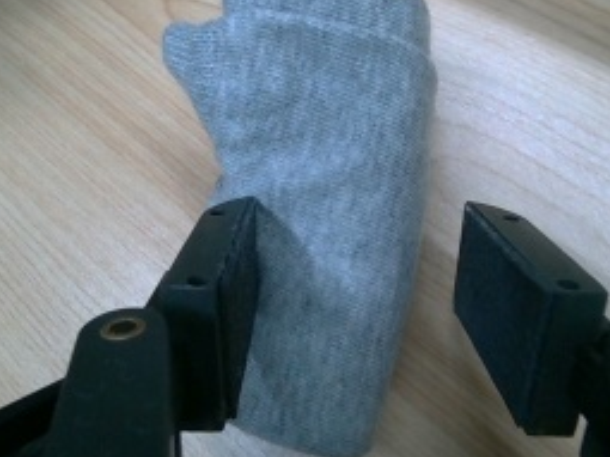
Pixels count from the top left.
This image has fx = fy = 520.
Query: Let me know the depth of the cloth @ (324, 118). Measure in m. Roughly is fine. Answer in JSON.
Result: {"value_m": 0.08}
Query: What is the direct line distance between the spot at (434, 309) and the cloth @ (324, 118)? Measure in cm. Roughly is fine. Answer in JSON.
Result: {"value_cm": 5}
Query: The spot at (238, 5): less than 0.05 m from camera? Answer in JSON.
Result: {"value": false}
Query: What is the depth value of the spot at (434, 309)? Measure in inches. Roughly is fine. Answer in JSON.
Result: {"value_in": 4}
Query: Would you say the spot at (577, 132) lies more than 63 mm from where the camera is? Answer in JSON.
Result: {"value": true}
